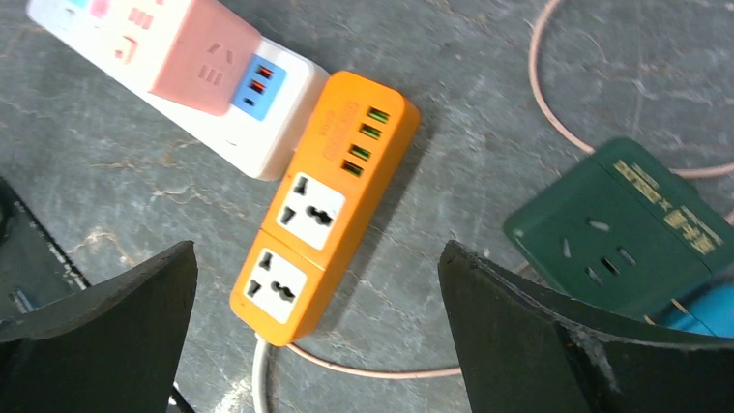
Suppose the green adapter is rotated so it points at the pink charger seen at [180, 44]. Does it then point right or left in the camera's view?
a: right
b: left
b
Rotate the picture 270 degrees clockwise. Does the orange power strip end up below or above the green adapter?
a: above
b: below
b
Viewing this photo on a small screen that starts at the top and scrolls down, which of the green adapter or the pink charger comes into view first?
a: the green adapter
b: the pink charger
b
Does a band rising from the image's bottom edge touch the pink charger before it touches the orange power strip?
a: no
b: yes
a
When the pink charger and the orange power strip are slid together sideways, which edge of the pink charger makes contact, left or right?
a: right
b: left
a
